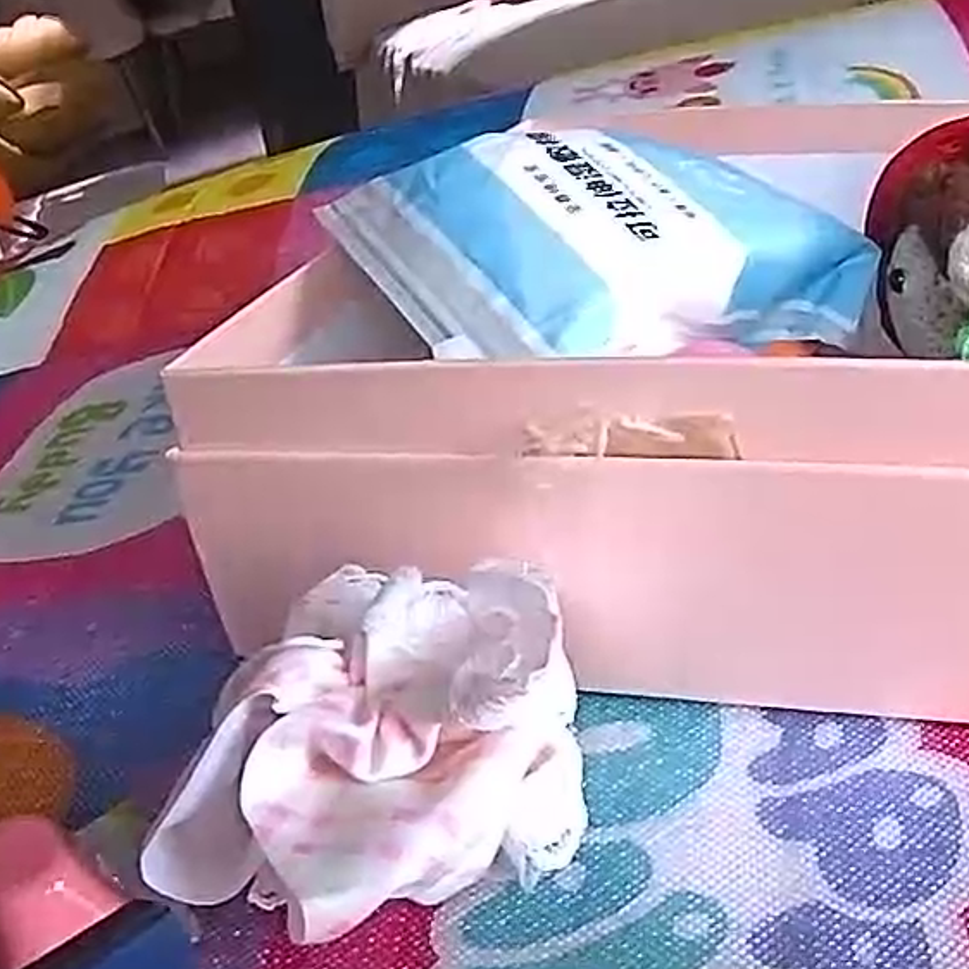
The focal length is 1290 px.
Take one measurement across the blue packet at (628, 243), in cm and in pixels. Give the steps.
Physical span ≈ 11.9 cm
Edges: (340, 243), (871, 243)
Span in the image = 871 − 340 = 531 px
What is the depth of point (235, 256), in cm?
50.7
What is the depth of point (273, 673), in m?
0.18
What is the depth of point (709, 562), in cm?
21.6
